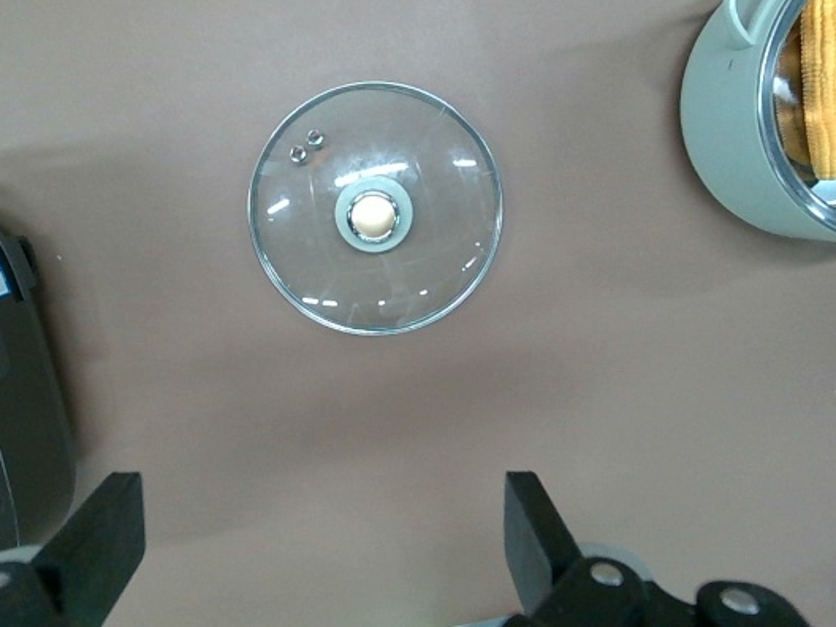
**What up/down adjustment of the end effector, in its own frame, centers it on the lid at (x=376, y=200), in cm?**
7.6 cm up

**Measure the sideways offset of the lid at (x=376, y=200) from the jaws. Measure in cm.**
2.0 cm right

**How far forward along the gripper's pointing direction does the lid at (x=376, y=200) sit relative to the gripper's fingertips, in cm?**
40.3 cm

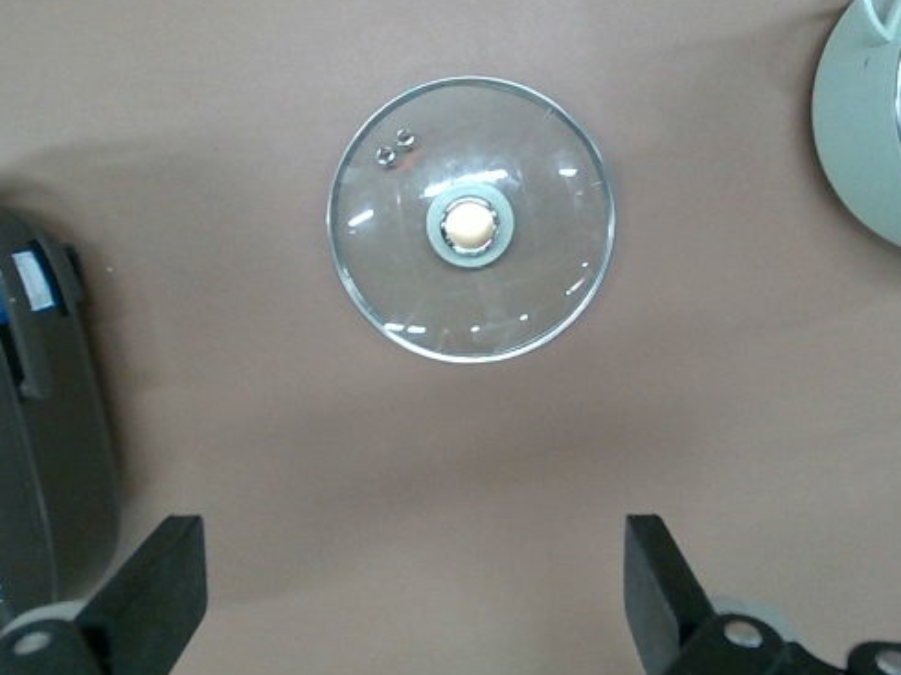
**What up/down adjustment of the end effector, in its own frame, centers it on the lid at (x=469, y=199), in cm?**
7.6 cm up

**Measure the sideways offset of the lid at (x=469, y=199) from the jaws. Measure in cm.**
1.6 cm right

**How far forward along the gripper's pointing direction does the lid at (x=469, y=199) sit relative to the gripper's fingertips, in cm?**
42.9 cm

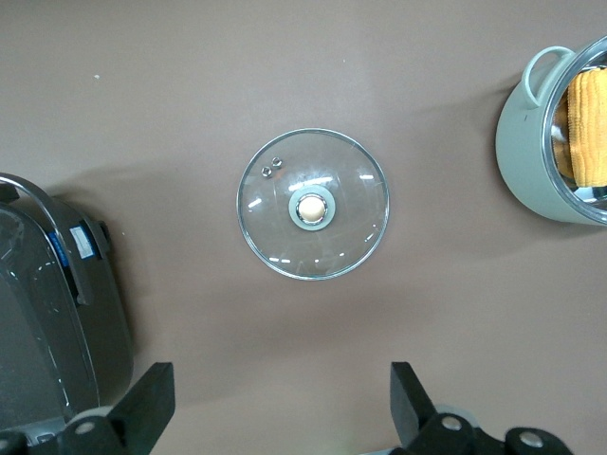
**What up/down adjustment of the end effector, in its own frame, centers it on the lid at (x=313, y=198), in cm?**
7.8 cm up

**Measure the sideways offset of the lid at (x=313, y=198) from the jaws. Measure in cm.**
2.0 cm right

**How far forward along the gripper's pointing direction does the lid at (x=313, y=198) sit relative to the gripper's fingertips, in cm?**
40.5 cm

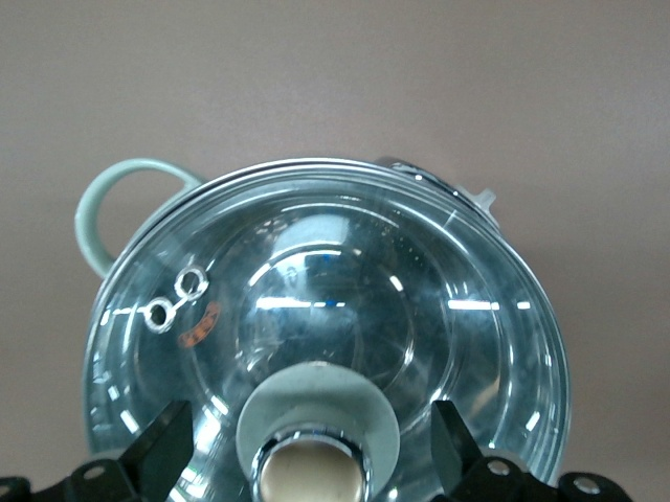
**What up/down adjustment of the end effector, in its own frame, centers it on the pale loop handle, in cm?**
5.6 cm up

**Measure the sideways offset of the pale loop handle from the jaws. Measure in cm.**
11.5 cm left

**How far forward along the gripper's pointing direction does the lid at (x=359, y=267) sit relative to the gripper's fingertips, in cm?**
12.1 cm

